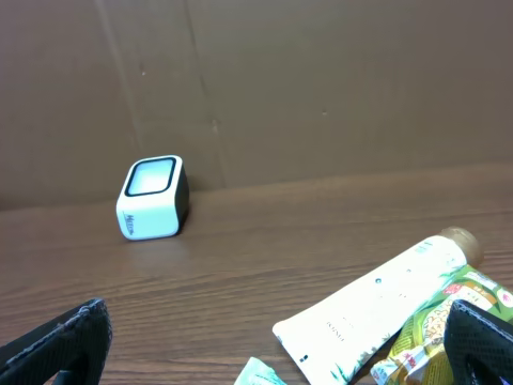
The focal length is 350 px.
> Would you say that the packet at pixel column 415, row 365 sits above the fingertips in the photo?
No
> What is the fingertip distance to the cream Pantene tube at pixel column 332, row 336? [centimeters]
Around 21.5 cm
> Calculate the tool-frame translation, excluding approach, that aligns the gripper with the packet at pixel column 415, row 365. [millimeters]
Right 92 mm; down 128 mm
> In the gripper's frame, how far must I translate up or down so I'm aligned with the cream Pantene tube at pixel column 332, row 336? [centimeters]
Down 15.7 cm
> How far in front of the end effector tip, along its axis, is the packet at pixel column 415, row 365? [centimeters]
Around 8.8 cm
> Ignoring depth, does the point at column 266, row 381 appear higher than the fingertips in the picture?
No
